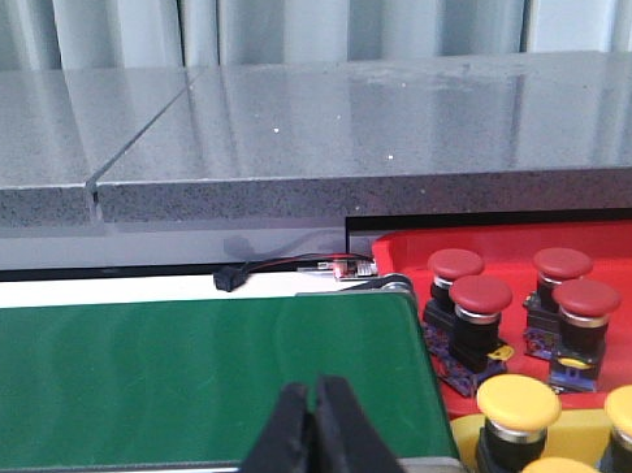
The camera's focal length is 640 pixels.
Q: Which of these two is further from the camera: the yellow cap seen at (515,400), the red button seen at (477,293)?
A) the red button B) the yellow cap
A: A
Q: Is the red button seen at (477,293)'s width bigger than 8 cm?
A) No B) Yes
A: A
